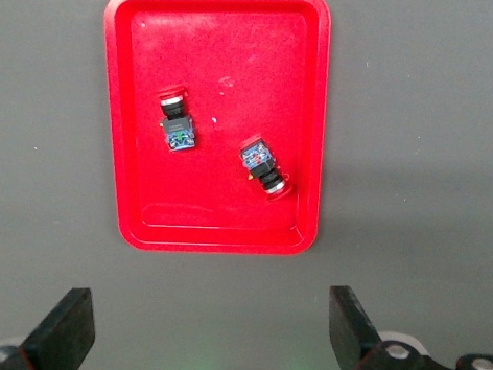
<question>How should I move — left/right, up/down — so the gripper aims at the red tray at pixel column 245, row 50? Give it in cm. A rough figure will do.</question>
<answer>2 centimeters right / 17 centimeters up</answer>
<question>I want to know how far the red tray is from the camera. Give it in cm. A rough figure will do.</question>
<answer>50 centimeters</answer>
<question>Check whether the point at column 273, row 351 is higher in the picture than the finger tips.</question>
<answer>no</answer>
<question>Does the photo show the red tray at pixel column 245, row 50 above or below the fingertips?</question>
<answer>above</answer>
